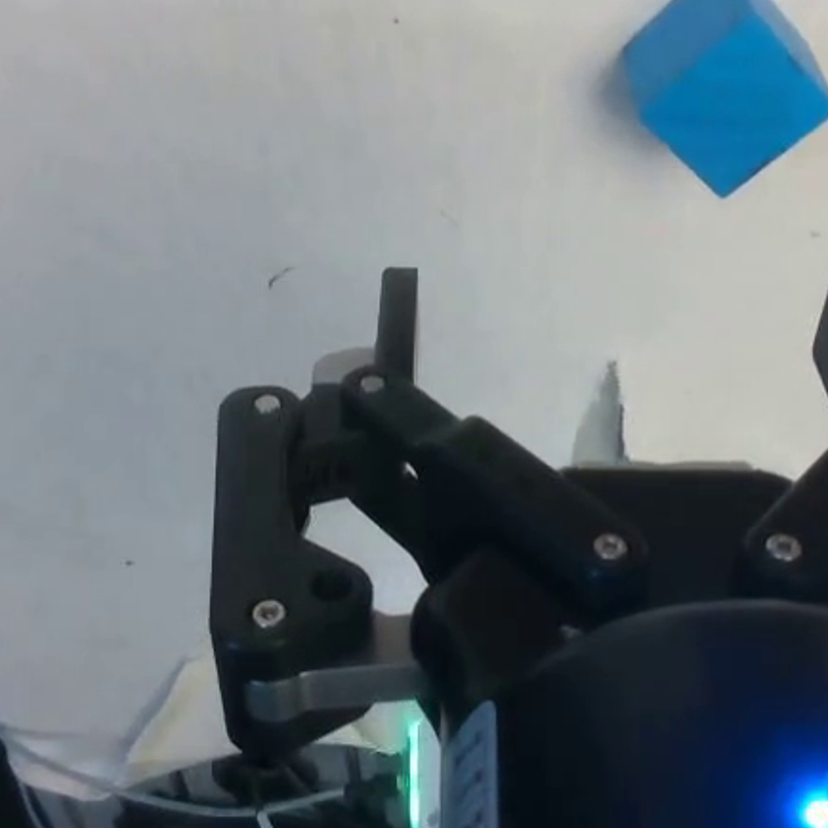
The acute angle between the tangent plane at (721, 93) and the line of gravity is 90°.
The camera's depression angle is 48°.
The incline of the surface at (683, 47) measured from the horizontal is 89°.
